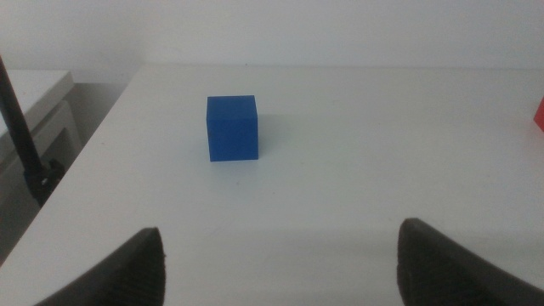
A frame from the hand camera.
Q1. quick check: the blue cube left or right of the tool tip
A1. Left.

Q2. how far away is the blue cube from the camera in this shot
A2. ~38 cm.

